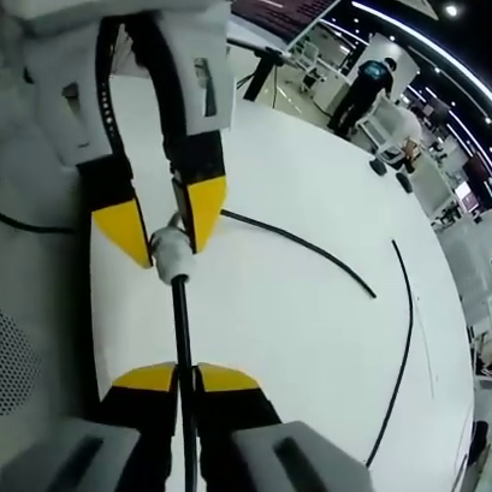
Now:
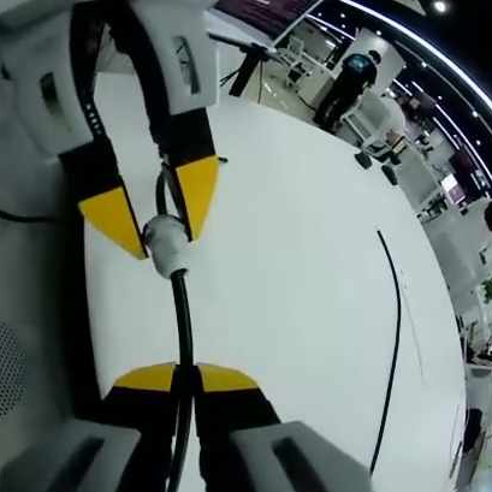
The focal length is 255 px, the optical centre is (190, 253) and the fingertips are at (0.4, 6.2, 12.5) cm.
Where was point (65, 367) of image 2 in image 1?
[73, 369]
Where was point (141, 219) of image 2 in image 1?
[150, 230]
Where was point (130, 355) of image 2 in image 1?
[135, 360]
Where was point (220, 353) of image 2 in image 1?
[223, 356]
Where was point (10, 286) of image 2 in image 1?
[19, 291]
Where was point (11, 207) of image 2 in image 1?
[22, 214]
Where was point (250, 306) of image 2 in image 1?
[256, 313]
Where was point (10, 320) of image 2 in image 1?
[20, 323]
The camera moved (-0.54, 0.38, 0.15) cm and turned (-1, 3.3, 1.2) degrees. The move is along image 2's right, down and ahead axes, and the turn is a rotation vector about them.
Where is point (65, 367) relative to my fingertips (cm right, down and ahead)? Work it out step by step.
Same point in image 1: (73, 369)
Lens distortion: too large to triangulate
Depth by eye ≈ 16.5 cm
Right of the camera ≈ -9.6 cm
Down from the camera ≈ 8.8 cm
From the fingertips = (right, down, depth) − fingertips = (-9.6, 8.8, 16.5) − (0.4, 6.2, 12.5) = (-10.0, 2.6, 4.0) cm
Between the fingers? no
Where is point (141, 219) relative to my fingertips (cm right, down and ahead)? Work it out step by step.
Same point in image 1: (150, 230)
Lens distortion: small
Corrected for the turn = (150, 230) rotated by (1, -3.3, -1.2) degrees = (134, 226)
Parallax in x = 134 − 141 = -7 px, too small to triangulate
Depth by eye ≈ 24.9 cm
Right of the camera = (x − centre x) × depth / focal length = (141 − 190) × 24.9 / 255 = -4.8 cm
Down from the camera = (y − centre y) × depth / focal length = (219 − 253) × 24.9 / 255 = -3.3 cm
From the fingertips = (right, down, depth) − fingertips = (-4.8, -3.3, 24.9) − (0.4, 6.2, 12.5) = (-5.2, -9.5, 12.4) cm
Between the fingers? no
